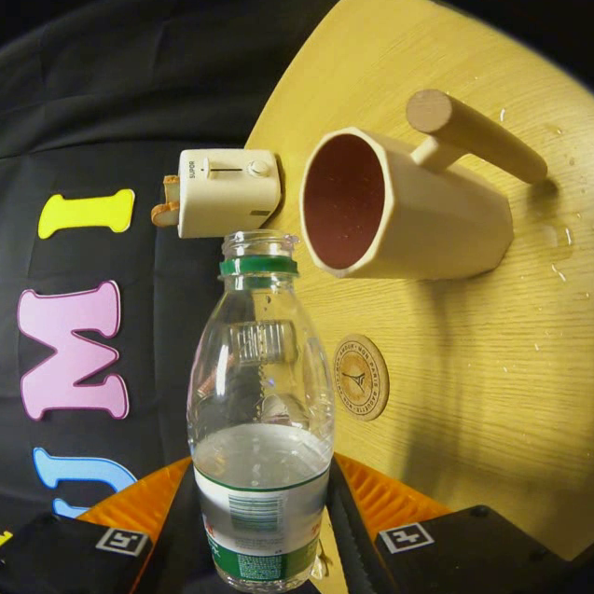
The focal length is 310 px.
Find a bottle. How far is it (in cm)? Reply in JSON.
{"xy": [261, 391], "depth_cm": 10.4}
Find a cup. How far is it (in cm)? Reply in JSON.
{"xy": [406, 218], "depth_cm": 9.6}
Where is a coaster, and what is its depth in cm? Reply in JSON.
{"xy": [360, 370], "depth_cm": 29.9}
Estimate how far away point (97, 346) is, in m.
0.616
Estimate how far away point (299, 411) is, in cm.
10.6
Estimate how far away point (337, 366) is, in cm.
34.9
